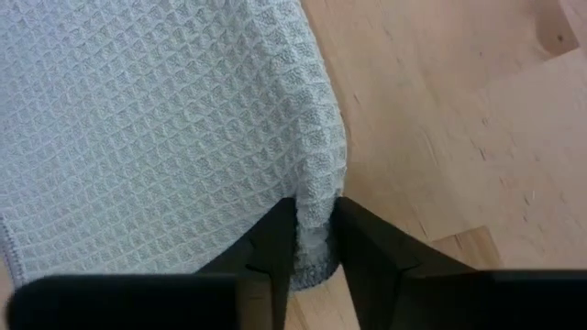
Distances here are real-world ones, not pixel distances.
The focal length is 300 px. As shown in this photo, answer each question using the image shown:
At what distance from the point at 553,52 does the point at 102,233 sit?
190mm

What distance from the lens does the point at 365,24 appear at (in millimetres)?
107

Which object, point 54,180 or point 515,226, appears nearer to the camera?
point 515,226

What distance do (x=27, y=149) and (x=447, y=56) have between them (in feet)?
0.632

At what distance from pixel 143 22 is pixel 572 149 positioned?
16.4 cm

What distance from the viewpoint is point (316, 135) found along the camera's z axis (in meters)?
0.102

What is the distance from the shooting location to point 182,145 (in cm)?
12.6

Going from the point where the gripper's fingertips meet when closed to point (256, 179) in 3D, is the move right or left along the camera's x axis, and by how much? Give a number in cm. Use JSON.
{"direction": "left", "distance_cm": 2.4}

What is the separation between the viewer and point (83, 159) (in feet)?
0.459

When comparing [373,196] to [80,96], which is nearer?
[373,196]

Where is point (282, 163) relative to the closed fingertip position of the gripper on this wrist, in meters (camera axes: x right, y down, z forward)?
(-0.014, -0.019, 0.003)

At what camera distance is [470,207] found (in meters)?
0.102

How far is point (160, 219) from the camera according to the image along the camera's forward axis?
131 mm

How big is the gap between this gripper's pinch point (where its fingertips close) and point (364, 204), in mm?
18

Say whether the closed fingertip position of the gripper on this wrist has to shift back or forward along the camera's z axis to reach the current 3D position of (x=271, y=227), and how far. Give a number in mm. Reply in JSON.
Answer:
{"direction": "back", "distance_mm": 29}

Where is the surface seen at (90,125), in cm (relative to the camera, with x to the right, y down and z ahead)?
(-9.3, -1.8, 13.7)

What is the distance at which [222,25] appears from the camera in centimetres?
11.5

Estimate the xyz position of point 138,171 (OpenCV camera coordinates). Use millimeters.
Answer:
(-68, 3, 132)

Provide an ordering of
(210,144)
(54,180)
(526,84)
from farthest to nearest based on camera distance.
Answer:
(54,180)
(210,144)
(526,84)

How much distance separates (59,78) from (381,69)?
5.72 inches

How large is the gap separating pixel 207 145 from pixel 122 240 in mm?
63

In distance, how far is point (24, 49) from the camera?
0.142m

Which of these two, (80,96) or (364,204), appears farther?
(80,96)

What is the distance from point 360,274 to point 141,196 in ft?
0.333

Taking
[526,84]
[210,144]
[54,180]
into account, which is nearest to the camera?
[526,84]

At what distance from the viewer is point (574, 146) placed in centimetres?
9.3

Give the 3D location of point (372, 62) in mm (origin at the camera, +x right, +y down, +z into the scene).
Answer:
(29, -36, 107)
